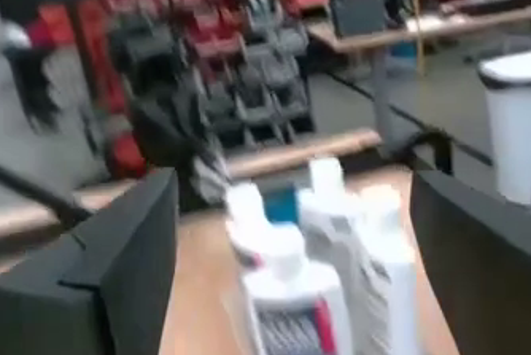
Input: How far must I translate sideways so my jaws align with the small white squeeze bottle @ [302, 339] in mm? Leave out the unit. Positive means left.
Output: -22
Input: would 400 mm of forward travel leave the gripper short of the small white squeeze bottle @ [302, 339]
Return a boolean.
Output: false
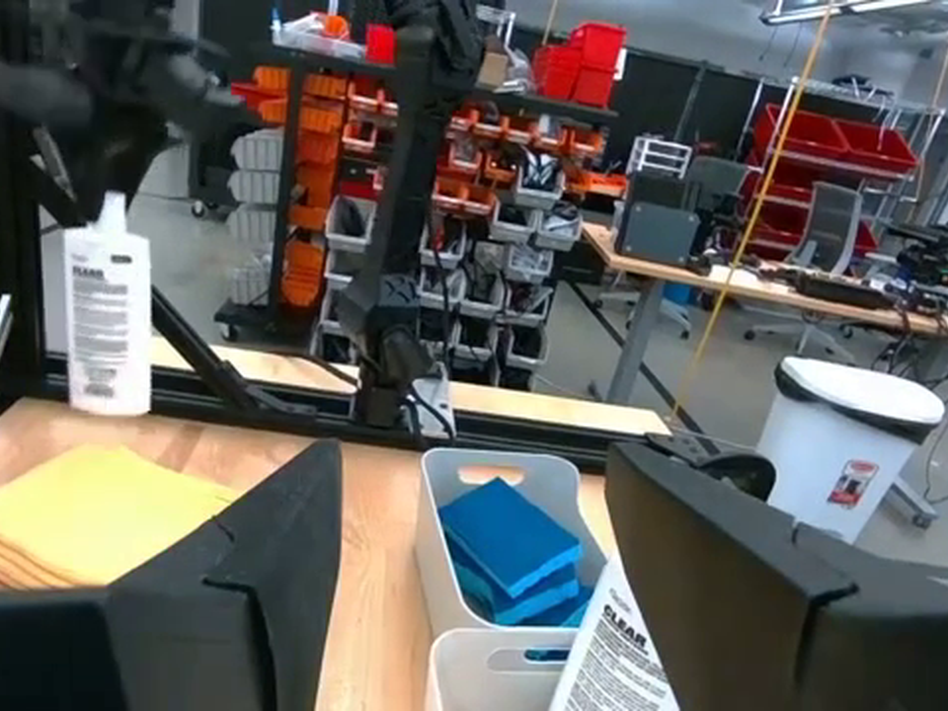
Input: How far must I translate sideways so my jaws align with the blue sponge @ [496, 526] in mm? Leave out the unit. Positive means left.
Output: -44
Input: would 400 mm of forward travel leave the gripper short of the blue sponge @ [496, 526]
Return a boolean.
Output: false
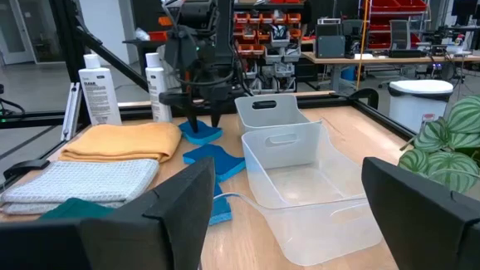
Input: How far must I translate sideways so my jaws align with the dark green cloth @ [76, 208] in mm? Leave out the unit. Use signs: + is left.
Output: +249
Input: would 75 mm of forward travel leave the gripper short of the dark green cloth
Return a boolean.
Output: true
